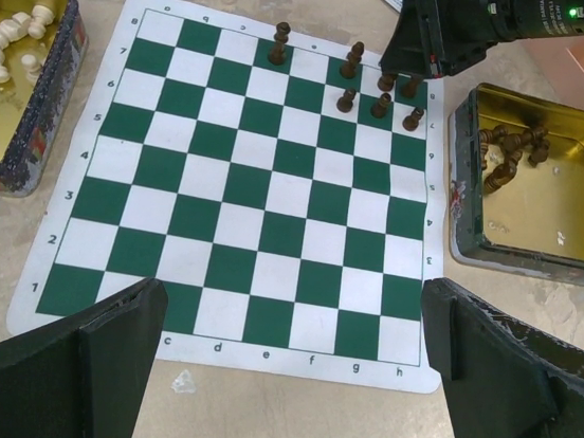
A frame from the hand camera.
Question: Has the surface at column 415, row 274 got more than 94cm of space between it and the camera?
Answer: No.

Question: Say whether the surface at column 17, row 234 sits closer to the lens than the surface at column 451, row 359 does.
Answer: No.

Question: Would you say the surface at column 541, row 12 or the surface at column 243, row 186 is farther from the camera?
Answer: The surface at column 243, row 186.

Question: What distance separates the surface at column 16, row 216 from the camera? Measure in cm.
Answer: 35.7cm.

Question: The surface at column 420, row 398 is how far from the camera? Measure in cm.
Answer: 36.6cm.

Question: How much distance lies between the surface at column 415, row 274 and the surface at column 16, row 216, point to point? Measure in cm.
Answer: 32.6cm.

